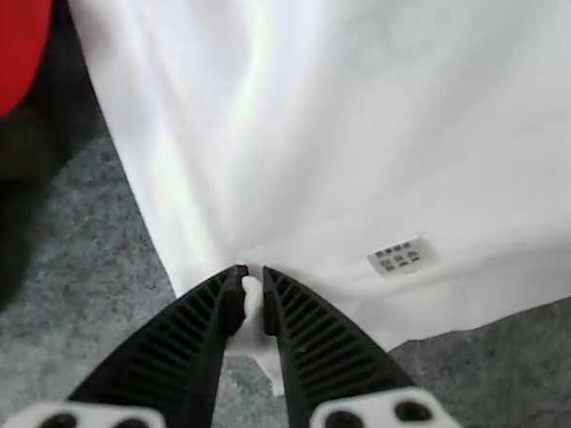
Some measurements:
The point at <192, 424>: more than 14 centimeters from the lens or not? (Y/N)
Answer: N.
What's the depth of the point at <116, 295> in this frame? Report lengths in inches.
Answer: Around 5.4 inches.
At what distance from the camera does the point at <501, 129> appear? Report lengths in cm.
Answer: Around 12.2 centimeters.
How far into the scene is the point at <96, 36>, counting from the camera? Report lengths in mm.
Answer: Around 118 millimeters.
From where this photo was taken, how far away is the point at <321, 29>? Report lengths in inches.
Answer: Around 4.5 inches.
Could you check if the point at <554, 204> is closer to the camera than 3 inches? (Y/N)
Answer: N.
